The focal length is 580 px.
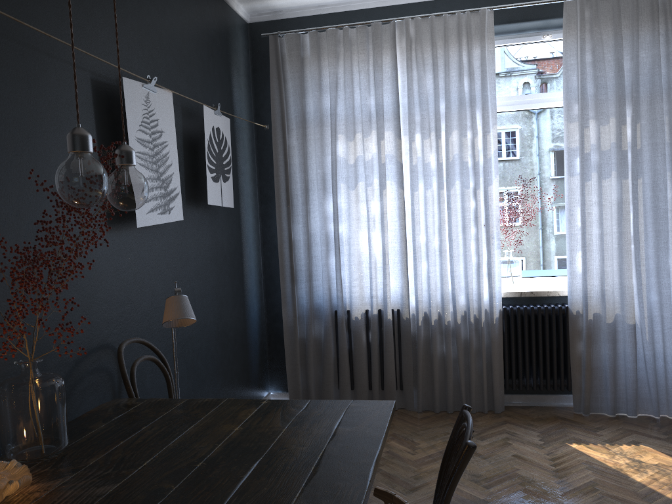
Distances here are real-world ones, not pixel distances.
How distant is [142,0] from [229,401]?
2041 mm

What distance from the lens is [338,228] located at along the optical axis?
4231 millimetres

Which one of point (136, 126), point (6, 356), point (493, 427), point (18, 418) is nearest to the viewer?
point (18, 418)

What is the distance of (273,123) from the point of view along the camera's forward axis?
4.26 metres

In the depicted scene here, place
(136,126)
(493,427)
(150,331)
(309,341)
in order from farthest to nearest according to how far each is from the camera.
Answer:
1. (309,341)
2. (493,427)
3. (150,331)
4. (136,126)

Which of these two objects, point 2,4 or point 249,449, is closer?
point 249,449

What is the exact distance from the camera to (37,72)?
84.3 inches

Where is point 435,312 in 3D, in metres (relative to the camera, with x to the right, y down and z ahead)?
(0.70, 0.36, 4.11)

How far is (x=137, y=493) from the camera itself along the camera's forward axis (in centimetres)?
144

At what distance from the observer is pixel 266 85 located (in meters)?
4.45

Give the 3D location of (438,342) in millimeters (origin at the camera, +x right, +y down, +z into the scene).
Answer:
(725, 575, 4132)

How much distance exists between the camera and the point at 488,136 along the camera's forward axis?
3955 millimetres

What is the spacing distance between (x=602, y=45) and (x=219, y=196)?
2.66 m

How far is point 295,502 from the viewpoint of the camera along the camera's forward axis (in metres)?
1.35

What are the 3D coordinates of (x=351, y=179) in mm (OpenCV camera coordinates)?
(111, -588, 4180)

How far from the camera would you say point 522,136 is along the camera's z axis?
4315 millimetres

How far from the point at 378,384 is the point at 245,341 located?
1.02 metres

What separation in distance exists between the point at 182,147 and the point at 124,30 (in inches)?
28.1

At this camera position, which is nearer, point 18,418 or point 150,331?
point 18,418

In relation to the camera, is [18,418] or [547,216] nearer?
[18,418]

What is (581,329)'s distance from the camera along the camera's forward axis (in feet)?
13.0

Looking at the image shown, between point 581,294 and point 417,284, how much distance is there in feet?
3.63

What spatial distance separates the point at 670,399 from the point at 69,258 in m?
3.74
